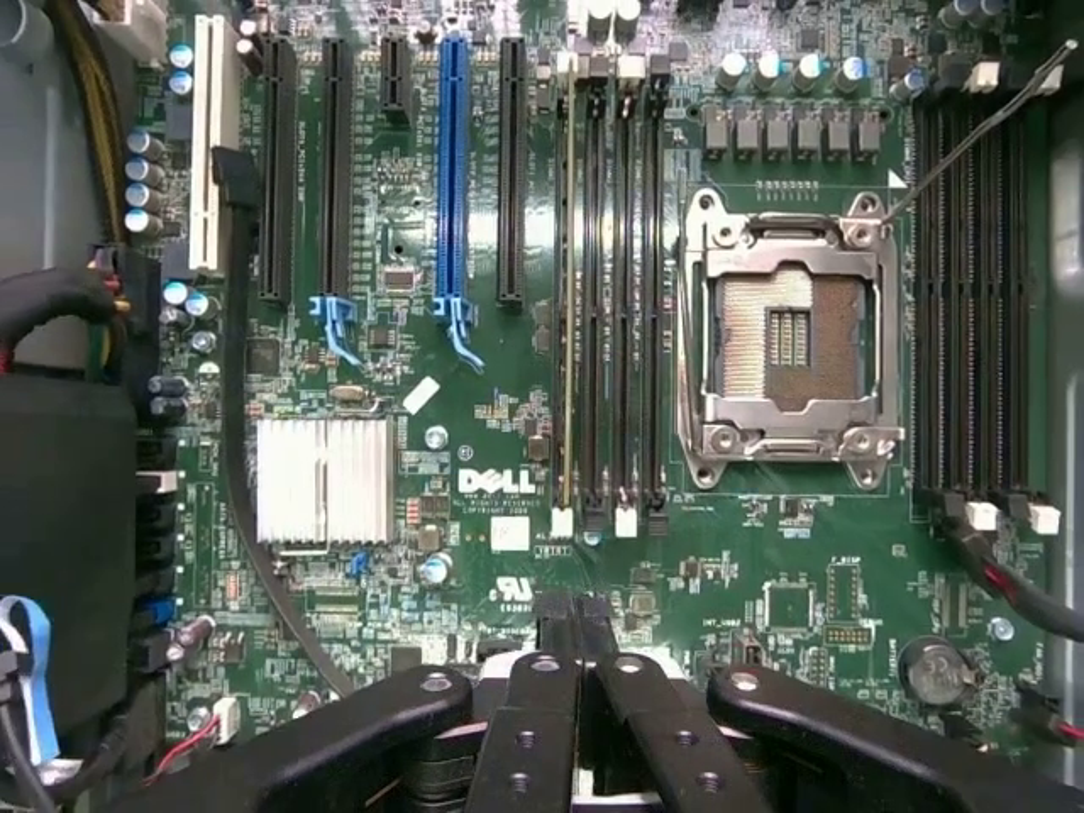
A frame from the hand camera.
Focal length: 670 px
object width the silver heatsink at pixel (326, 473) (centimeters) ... 4.6
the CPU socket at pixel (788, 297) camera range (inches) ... 9.0
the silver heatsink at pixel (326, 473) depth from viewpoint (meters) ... 0.226
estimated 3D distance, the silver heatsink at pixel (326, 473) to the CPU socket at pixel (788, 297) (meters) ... 0.169
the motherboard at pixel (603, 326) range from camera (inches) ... 9.0
